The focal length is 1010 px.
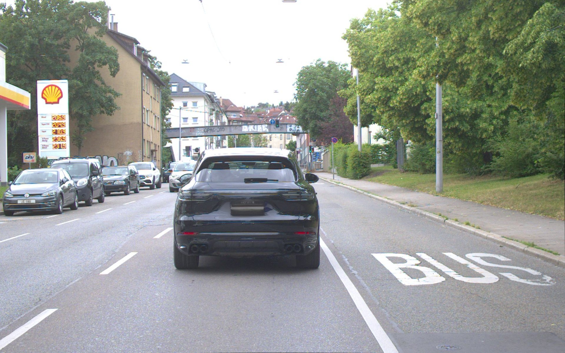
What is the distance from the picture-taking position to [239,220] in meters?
12.5

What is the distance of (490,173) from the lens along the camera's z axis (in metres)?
42.7

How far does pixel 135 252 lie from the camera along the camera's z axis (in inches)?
653

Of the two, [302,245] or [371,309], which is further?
[302,245]

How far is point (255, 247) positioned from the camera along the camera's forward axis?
1247cm

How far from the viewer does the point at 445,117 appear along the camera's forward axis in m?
39.0

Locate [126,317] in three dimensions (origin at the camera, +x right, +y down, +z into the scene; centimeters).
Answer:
(-149, 140, 979)

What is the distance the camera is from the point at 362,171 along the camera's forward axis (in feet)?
220

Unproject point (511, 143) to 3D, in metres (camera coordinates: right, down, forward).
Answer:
(8.70, -1.11, 38.01)

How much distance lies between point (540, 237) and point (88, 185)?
22.1m

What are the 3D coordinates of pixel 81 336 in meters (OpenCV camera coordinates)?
(-1.72, 1.41, 8.71)

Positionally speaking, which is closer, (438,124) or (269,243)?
(269,243)

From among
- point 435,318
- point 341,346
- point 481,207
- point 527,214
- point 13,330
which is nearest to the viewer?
point 341,346

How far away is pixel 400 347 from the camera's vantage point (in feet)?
26.9

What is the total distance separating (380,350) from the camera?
319 inches

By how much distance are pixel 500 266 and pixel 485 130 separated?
83.3 feet

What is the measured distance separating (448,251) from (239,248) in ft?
17.0

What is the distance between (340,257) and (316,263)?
2.46 m

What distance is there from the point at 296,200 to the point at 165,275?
6.59 feet

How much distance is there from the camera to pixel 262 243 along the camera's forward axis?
12.3m

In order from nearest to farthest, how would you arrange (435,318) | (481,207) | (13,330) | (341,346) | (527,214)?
(341,346) → (13,330) → (435,318) → (527,214) → (481,207)

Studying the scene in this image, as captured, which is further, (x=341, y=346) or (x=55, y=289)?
(x=55, y=289)

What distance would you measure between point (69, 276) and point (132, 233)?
7.63 meters
